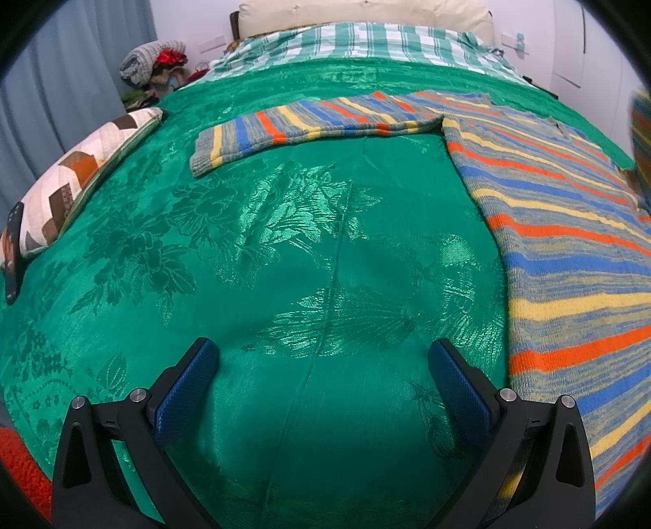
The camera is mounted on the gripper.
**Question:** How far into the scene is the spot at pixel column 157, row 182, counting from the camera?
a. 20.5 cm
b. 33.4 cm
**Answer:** a.

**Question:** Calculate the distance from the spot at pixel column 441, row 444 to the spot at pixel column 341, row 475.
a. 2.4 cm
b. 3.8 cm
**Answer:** b.

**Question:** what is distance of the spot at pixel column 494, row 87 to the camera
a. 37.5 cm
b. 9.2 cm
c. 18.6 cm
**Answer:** a.

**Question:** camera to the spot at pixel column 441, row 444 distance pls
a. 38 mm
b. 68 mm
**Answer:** b.

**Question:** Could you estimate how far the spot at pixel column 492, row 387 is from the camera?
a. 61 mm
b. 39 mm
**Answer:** a.

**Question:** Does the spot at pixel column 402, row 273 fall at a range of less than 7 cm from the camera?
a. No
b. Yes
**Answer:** a.

